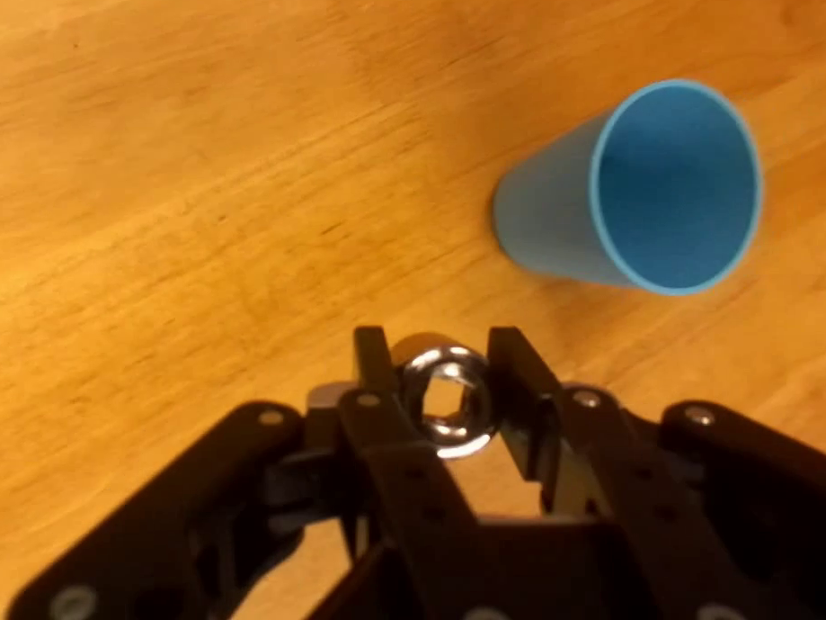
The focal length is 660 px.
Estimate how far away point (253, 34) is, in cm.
27.0
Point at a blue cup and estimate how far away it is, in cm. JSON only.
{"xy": [627, 207], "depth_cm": 29.4}
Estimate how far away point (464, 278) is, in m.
0.300
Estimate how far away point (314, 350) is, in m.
0.280
